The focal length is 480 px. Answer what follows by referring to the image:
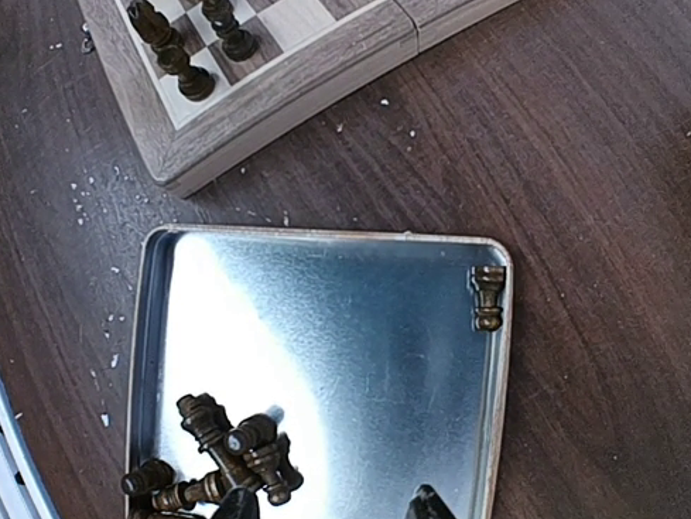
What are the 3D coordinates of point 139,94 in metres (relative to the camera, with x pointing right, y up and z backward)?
(-0.105, 0.084, -0.219)

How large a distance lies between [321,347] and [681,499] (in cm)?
19.5

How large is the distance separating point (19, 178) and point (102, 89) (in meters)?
0.080

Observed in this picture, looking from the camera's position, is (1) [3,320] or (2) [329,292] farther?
(1) [3,320]

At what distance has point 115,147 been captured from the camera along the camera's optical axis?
24.5cm

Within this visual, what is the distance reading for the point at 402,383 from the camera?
0.202 metres

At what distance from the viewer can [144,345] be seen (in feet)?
0.713

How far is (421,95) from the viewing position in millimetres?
223

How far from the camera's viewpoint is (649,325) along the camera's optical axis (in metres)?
0.191

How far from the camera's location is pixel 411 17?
8.00 inches

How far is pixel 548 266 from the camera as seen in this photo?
0.202m

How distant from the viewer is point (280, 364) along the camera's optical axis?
211 mm

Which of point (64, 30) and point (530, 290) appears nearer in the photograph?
point (530, 290)

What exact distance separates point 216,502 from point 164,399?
57 mm

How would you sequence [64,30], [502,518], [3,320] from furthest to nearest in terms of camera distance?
[64,30]
[3,320]
[502,518]

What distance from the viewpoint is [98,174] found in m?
0.244

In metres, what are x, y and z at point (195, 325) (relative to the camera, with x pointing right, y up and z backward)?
(-0.071, -0.032, -0.219)

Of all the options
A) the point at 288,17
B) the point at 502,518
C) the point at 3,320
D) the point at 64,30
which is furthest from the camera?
the point at 64,30

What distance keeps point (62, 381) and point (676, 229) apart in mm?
328

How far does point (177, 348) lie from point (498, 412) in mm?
150

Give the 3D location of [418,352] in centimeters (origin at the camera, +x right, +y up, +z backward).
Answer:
(3.2, -4.0, -20.3)

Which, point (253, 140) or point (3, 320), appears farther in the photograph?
point (3, 320)

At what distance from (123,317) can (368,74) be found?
6.81 inches
